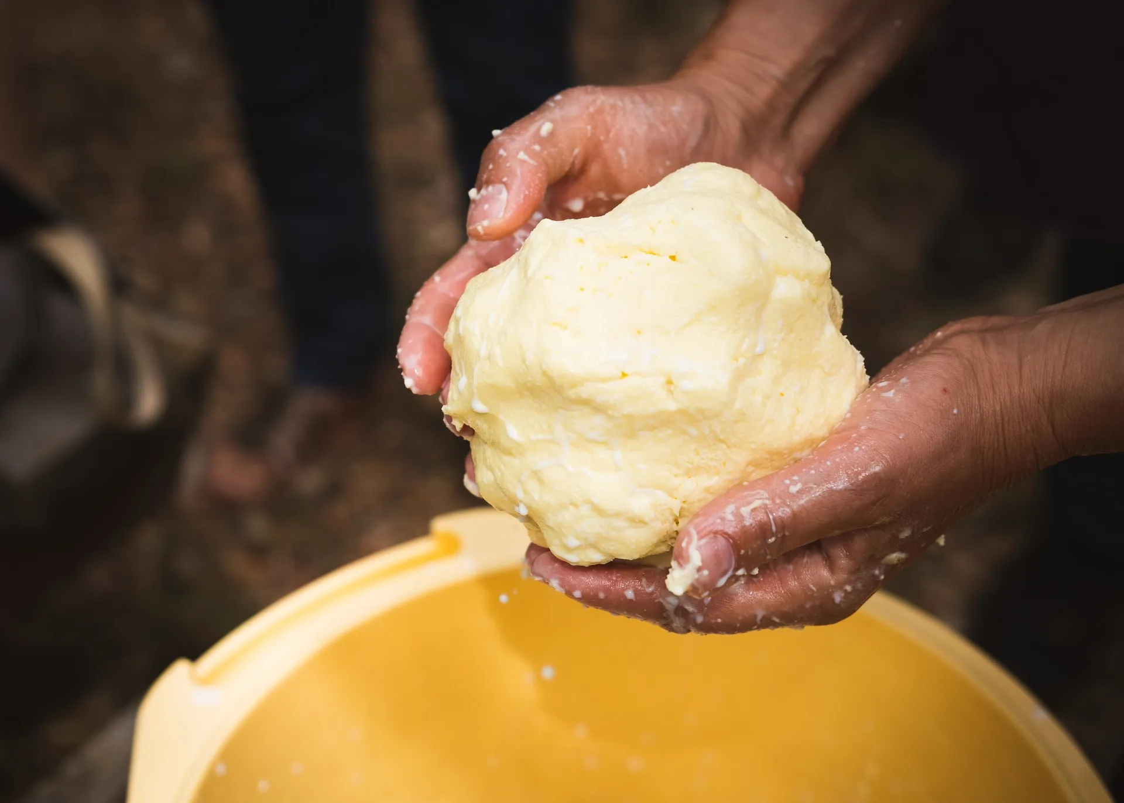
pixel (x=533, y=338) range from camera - 43.3 centimetres.
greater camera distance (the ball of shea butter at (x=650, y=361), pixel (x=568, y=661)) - Pixel (x=568, y=661).
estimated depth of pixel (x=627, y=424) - 43.5 centimetres.
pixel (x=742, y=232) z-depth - 43.5 centimetres.
